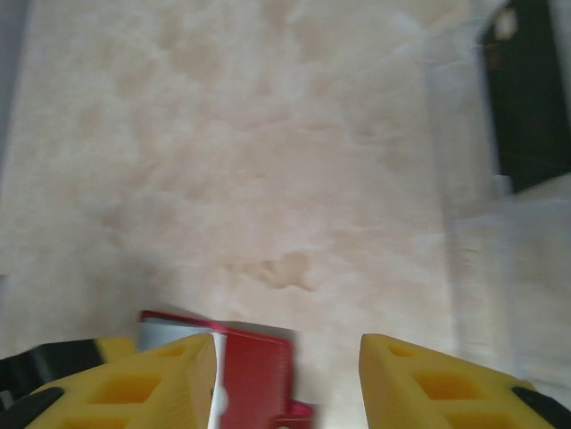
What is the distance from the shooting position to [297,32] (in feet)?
0.901

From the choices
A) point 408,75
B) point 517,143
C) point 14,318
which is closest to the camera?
point 517,143

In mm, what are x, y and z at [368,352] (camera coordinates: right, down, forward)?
(20, 32, 84)

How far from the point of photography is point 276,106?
276 millimetres

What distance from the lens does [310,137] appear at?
10.07 inches

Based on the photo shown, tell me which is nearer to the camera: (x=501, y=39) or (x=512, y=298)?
(x=501, y=39)

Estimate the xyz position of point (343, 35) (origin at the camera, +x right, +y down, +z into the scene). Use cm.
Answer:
(4.2, -13.3, 25.3)

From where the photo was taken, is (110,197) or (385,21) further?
(110,197)

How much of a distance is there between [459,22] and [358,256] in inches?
6.14

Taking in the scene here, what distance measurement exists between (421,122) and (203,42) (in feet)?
0.735

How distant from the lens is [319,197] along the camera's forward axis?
0.246 m

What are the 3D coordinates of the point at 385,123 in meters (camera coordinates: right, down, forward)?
(0.065, -0.061, 0.228)

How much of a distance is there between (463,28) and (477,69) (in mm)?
29

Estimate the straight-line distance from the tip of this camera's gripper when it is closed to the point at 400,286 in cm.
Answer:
13.5

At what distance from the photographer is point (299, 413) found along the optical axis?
8.92 inches

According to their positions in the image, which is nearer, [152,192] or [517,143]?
[517,143]

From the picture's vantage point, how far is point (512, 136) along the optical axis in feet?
0.504

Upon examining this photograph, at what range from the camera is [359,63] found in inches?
9.60

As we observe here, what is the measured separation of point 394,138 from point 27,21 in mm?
644

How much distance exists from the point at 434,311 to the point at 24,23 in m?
0.729

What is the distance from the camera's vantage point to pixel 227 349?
26.1cm

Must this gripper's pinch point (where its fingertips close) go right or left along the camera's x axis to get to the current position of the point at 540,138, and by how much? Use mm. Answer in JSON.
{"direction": "right", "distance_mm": 101}

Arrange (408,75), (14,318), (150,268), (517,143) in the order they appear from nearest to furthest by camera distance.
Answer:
1. (517,143)
2. (408,75)
3. (150,268)
4. (14,318)

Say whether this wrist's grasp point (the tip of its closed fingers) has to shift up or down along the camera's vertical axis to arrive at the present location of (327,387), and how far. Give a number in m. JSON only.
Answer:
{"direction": "down", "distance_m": 0.073}

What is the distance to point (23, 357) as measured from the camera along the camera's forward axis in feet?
0.710

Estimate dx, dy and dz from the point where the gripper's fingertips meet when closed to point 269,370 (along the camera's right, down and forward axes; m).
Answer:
(-0.011, 0.068, 0.146)

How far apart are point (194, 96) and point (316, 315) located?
0.226 m
